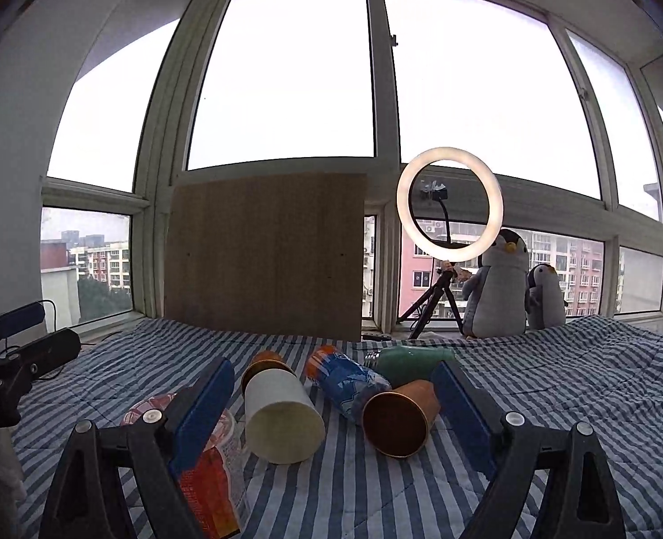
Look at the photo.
Looking through the camera, the point at (257, 81) is about 72 cm away.
The point at (248, 315) sits 65 cm from the camera.
The distance between the lens and the point at (537, 448) is 5 cm.
Measured in 3D, the distance from the point at (407, 489) to the point at (537, 448) is 19 cm.
The depth of the point at (358, 424) is 29 cm.
Between the point at (188, 202) and the point at (407, 489), the one closer to the camera is the point at (407, 489).
Taking depth into account, the point at (188, 202) and the point at (257, 81) are 45 cm apart.
The scene depth at the point at (110, 301) is 63 cm.
